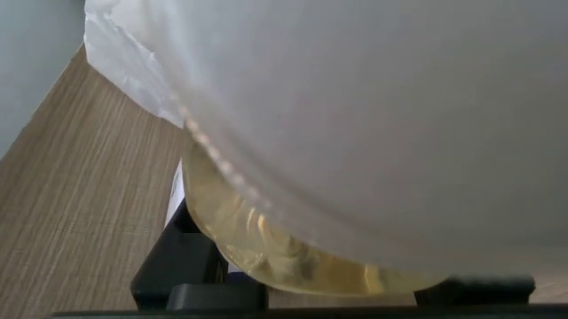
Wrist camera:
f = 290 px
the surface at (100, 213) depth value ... 223mm
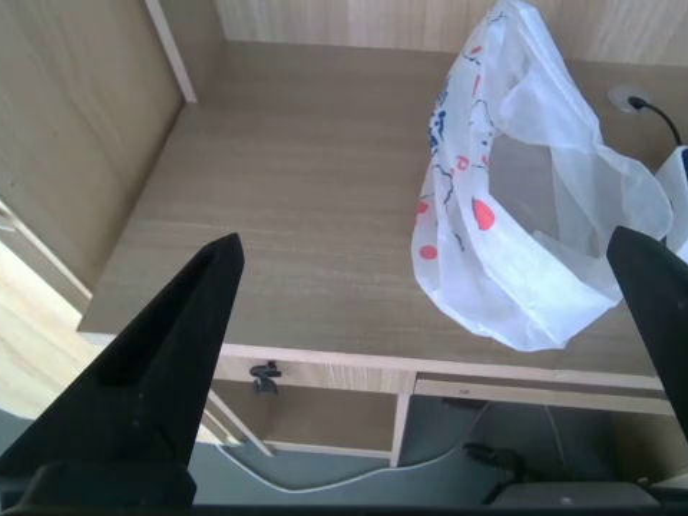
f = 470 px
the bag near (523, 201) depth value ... 485mm
